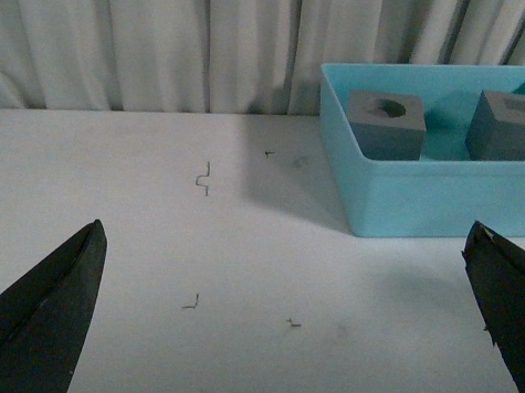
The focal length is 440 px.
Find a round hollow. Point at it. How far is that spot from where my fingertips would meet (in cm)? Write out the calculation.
Where the fingertips would meet: at (274, 227), depth ~ 10.2 cm
Round hollow: at (389, 108), depth ~ 54.4 cm
Ahead = object depth - fingertip depth = 54.4 - 10.2 = 44.2 cm
Right of the fingertips ~ 18.1 cm
Down from the fingertips ~ -5.3 cm
Distance = sqrt(ahead**2 + right**2 + down**2) = sqrt(44.2**2 + 18.1**2 + (-5.3)**2) = 48.1 cm
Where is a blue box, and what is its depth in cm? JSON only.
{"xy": [387, 202], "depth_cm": 42.8}
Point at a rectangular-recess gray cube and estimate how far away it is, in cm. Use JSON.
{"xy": [515, 127], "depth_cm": 50.7}
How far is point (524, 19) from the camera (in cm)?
59.7
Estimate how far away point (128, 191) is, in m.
0.524
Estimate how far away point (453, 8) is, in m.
0.580
